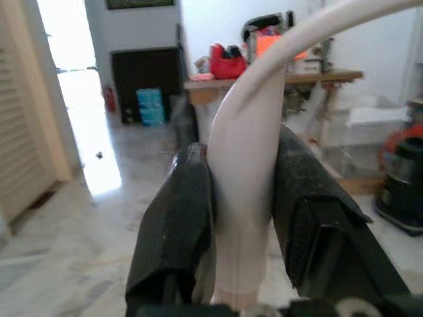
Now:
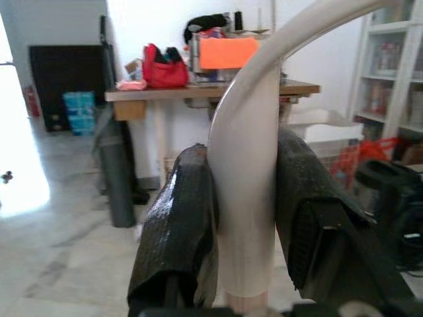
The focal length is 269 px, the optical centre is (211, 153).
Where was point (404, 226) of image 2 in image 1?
out of view
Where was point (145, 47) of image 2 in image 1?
[211, 47]
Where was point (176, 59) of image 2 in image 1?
[236, 54]
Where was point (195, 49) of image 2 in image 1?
[252, 46]
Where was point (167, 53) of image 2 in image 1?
[229, 50]
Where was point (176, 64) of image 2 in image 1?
[237, 58]
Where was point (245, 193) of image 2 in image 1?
moved
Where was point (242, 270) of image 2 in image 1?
moved
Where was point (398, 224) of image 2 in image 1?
out of view
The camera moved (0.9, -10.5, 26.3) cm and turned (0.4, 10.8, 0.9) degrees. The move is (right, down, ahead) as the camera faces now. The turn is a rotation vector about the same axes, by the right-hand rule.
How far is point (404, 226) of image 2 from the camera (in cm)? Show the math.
Same point in image 1: out of view, so can't triangulate
Estimated depth ≈ 91.7 cm
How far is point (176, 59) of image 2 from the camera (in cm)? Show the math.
Same point in image 1: (236, 54)
Lens distortion: small
Without the rotation = (236, 54) rotated by (-0.4, -10.8, -0.9) degrees = (184, 56)
Disparity in x = 184 − 176 = 8 px, too small to triangulate
Estimated depth ≈ 111.7 cm
